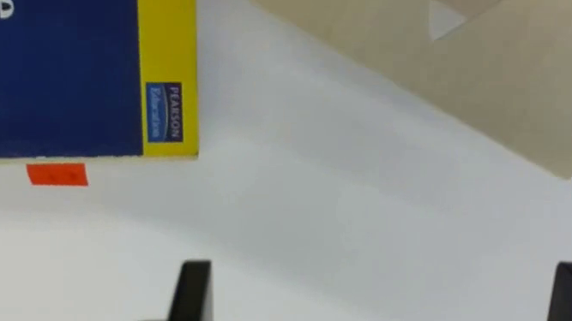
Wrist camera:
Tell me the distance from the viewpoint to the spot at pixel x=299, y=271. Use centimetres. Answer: about 32.9 centimetres
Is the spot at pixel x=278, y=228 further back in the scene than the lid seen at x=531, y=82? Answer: yes
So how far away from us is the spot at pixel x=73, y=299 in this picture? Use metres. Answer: about 0.313 metres
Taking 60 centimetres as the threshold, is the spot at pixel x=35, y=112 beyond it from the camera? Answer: no
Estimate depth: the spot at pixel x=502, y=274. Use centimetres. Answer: about 34.4 centimetres
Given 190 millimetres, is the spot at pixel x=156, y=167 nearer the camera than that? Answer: no
